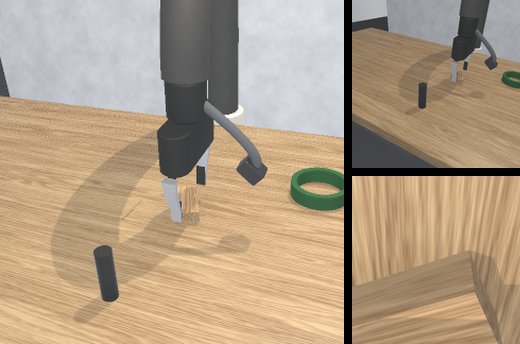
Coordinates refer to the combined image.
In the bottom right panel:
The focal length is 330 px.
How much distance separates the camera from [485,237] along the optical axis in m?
0.110

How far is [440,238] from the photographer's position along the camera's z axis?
11.0cm

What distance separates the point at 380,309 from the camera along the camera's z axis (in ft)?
0.353

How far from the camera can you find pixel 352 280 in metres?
0.122

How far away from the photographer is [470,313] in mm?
103

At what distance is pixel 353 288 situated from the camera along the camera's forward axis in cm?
12.3

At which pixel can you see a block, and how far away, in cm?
[392,329], 10.8 cm
